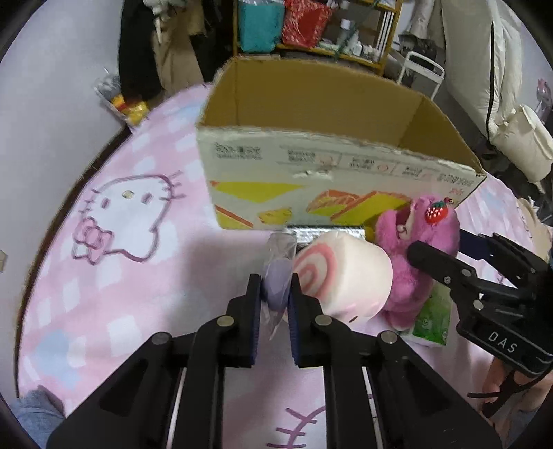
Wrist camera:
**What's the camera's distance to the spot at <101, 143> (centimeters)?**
That's 77.1 cm.

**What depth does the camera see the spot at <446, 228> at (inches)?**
It's roughly 4.3 in from the lens.

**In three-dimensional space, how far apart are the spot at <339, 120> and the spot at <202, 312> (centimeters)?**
approx 26.0 cm

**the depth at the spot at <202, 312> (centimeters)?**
Depth: 15.8 cm.

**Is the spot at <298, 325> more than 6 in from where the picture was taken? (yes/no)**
No.

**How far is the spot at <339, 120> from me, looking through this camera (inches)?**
That's 9.4 in.

